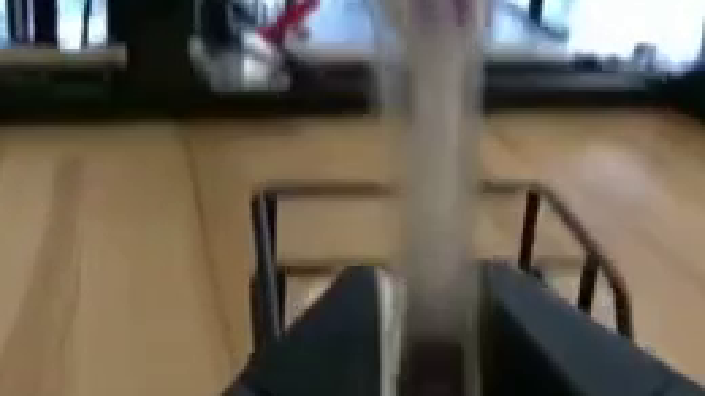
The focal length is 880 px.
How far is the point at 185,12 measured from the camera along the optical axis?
0.530 m

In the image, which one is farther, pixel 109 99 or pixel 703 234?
pixel 109 99

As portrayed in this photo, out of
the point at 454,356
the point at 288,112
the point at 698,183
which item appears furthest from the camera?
the point at 288,112

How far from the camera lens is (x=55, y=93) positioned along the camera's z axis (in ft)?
1.720

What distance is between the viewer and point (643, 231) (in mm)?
441

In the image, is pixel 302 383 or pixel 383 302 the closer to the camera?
pixel 302 383

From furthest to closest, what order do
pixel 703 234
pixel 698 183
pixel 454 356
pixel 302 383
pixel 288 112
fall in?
pixel 288 112, pixel 698 183, pixel 703 234, pixel 454 356, pixel 302 383

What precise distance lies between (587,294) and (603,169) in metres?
0.158

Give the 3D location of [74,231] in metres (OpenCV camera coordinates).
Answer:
(-0.127, 0.015, 0.405)

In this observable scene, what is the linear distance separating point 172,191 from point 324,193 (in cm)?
8.0

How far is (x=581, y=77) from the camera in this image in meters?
0.623

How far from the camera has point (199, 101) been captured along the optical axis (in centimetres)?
54.5

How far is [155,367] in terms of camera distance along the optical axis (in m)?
0.315

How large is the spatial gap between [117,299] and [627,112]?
15.53 inches

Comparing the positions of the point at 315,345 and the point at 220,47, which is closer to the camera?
the point at 315,345

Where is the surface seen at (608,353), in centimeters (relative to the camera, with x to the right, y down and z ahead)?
(2.3, 1.4, 8.0)

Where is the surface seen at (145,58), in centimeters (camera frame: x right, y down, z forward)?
(-12.6, -8.5, 53.7)

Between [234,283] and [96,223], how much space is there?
86mm

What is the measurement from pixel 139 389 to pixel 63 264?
98 millimetres

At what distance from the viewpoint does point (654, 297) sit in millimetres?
384

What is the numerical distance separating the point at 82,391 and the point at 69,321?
0.047 m

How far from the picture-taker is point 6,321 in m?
0.337

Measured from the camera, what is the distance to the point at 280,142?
523 millimetres
